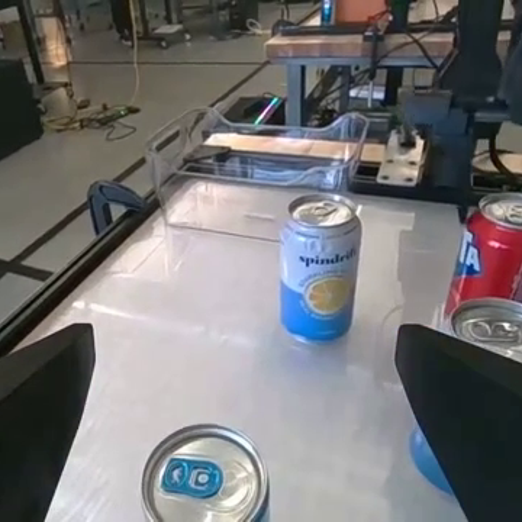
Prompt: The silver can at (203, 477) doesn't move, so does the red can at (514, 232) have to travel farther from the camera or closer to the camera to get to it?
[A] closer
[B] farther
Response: [A] closer

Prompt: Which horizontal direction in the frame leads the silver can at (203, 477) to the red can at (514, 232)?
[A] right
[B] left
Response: [A] right

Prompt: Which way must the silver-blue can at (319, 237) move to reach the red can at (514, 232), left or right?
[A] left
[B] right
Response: [B] right

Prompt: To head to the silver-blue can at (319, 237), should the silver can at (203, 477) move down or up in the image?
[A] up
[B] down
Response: [A] up

